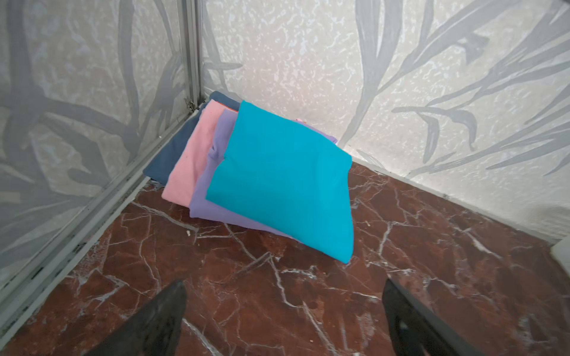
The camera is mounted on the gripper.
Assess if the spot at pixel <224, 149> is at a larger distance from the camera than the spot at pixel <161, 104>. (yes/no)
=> no
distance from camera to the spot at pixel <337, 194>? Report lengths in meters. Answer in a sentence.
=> Looking through the camera, the spot at pixel <337, 194> is about 0.336 m away.
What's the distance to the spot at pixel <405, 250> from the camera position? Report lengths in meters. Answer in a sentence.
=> The camera is separated from the spot at pixel <405, 250> by 0.385 m.
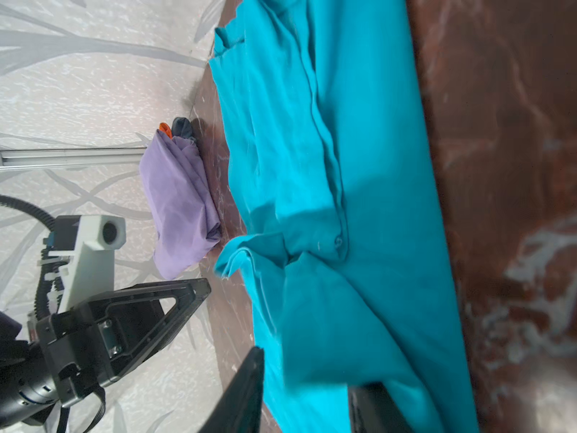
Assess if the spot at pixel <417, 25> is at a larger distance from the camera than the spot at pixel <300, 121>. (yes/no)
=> no
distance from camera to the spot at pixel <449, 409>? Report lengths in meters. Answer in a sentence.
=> Looking through the camera, the spot at pixel <449, 409> is about 0.093 m away.
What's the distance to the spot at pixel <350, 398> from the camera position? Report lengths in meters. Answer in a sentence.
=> The camera is separated from the spot at pixel <350, 398> by 0.085 m.
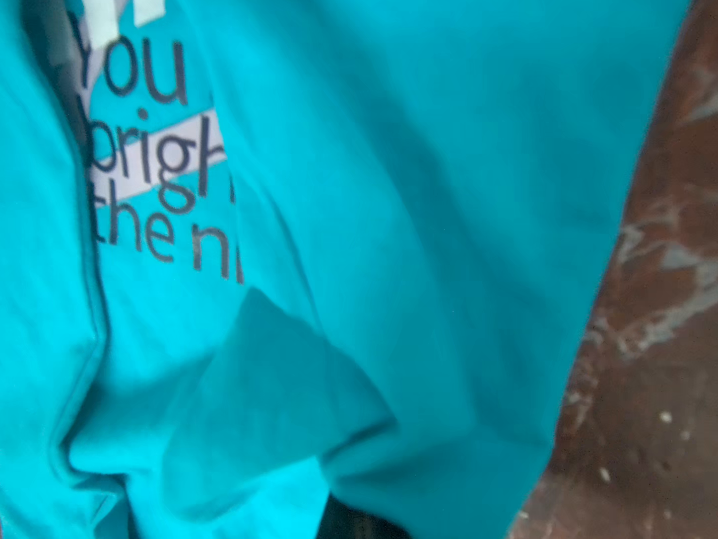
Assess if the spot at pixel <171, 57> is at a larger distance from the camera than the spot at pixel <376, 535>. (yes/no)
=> yes
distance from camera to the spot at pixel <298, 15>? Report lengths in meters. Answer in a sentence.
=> Looking through the camera, the spot at pixel <298, 15> is about 0.072 m away.
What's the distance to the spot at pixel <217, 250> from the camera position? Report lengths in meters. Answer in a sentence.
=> The camera is separated from the spot at pixel <217, 250> by 0.096 m.
